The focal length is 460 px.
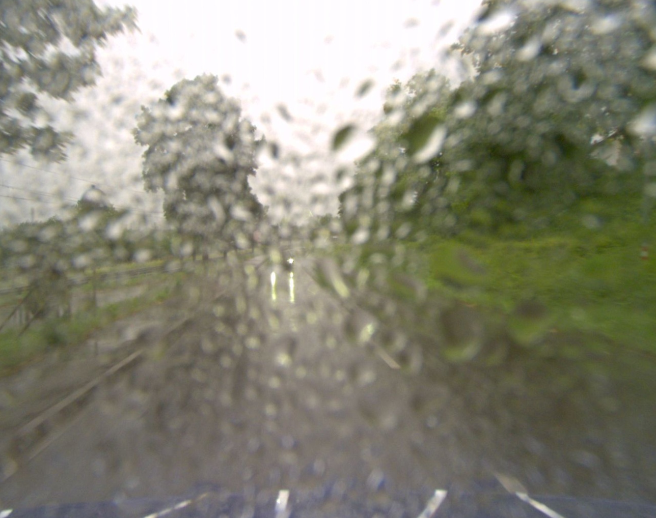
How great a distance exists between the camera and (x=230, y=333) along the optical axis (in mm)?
9191

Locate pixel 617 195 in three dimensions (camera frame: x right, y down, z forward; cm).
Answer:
(1325, -296, 2294)

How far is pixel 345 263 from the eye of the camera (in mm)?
40360

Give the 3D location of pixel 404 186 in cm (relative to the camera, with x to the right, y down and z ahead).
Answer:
(658, -648, 4243)

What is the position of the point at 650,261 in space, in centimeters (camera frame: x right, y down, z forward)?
(652, 6, 1016)

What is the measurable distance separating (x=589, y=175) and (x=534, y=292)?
21.2m

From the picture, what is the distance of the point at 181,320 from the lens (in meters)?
10.6

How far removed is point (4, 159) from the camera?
21.4ft

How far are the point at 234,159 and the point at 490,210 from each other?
16.8 m

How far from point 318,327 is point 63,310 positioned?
5.53 meters

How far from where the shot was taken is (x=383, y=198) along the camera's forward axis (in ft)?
155

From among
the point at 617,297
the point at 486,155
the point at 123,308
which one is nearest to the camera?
the point at 617,297

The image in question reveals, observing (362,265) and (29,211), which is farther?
(362,265)

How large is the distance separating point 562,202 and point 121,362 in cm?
2609

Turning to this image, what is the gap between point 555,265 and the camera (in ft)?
47.2

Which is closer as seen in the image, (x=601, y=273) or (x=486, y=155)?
(x=601, y=273)

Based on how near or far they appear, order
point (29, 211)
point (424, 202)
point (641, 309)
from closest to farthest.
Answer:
point (641, 309) < point (29, 211) < point (424, 202)

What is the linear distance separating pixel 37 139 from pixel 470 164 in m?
22.6

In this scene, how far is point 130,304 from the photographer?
13417mm

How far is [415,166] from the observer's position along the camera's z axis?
50322mm

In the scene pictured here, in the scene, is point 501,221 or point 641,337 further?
point 501,221

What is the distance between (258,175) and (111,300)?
17.8m

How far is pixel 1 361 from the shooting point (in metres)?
5.90
